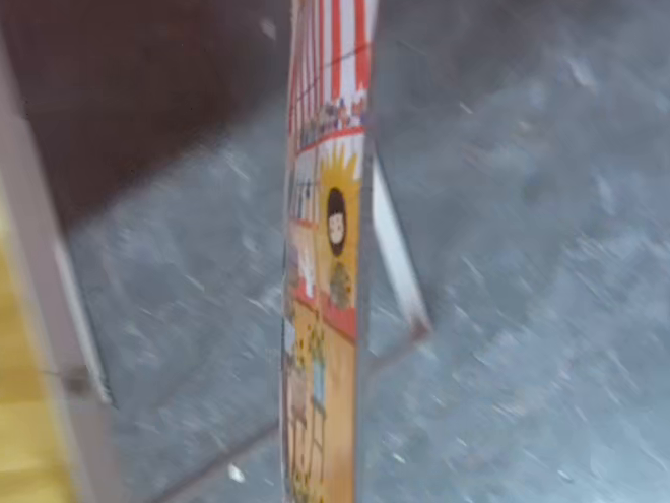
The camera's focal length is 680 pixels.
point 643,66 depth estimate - 22.4 cm
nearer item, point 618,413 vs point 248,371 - point 618,413
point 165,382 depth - 44.5 cm
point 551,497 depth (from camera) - 28.3 cm
